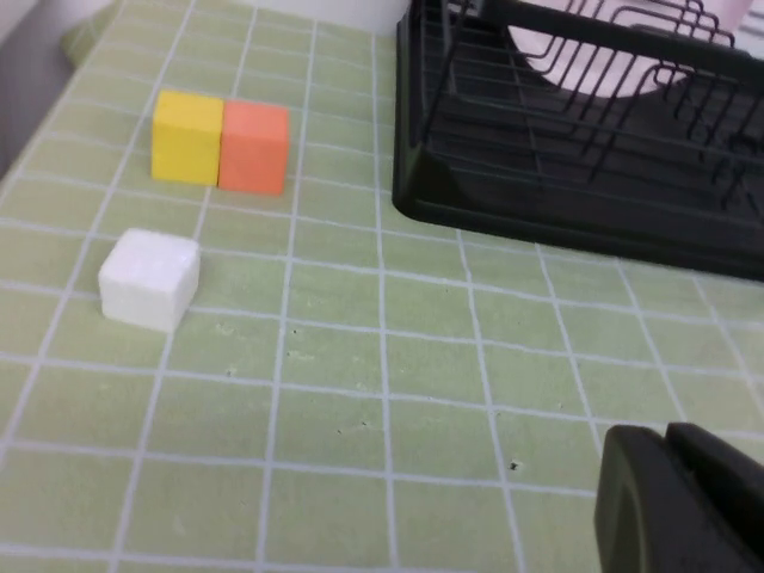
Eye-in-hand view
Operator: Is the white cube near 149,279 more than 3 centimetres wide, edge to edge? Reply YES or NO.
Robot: YES
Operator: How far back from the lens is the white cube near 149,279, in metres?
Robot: Around 0.314 metres.
